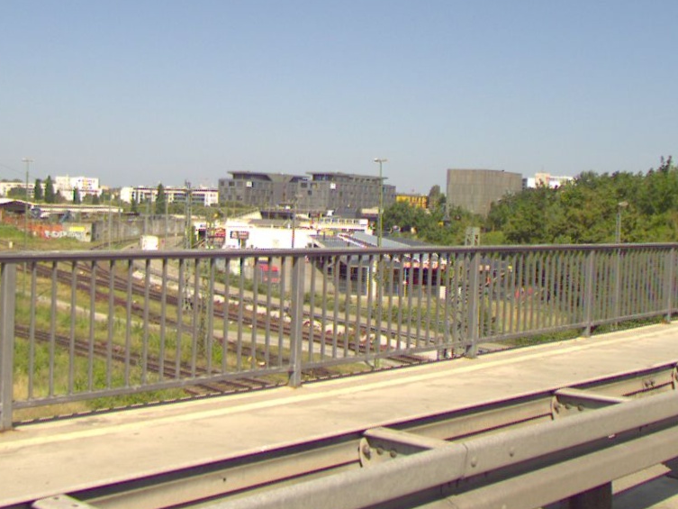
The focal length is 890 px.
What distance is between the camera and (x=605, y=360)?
28.6ft

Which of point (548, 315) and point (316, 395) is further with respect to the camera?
point (316, 395)

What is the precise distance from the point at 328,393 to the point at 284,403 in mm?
3559

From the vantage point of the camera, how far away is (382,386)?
50908 millimetres

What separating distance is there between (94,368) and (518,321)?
39895 millimetres

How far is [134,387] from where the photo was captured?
41879 millimetres

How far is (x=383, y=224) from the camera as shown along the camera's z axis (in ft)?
179

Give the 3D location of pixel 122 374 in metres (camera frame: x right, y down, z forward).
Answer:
(-11.01, 5.83, 44.43)

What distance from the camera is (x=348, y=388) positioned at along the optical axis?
165 feet

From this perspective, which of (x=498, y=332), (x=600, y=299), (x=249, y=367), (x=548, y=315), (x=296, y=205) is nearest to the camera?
(x=498, y=332)

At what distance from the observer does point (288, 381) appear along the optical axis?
5097 cm

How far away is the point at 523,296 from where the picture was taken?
357 inches

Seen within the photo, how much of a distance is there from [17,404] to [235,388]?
496 inches

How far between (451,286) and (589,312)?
9.04ft

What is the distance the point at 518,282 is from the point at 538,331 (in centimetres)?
60

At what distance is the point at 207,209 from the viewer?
2187 inches

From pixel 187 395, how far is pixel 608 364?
37.8 m

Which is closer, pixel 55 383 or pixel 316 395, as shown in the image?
pixel 55 383

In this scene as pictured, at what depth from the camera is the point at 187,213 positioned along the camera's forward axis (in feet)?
251

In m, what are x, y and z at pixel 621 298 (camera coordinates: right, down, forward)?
(3.21, 0.48, 10.86)

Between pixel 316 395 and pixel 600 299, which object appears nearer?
pixel 600 299

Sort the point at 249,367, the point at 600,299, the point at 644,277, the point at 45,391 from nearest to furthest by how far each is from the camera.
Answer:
the point at 600,299 → the point at 644,277 → the point at 45,391 → the point at 249,367

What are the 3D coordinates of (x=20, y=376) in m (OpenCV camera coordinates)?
(-16.77, 6.18, 45.51)
